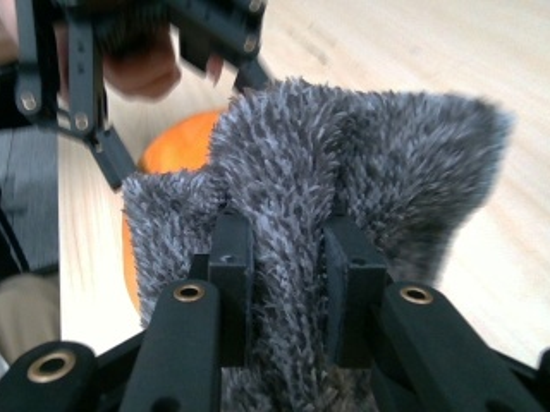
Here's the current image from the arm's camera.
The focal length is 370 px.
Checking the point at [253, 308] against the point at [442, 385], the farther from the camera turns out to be the point at [253, 308].
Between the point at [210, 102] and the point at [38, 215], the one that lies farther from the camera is the point at [38, 215].
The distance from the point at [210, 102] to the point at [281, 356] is 11.6 in.
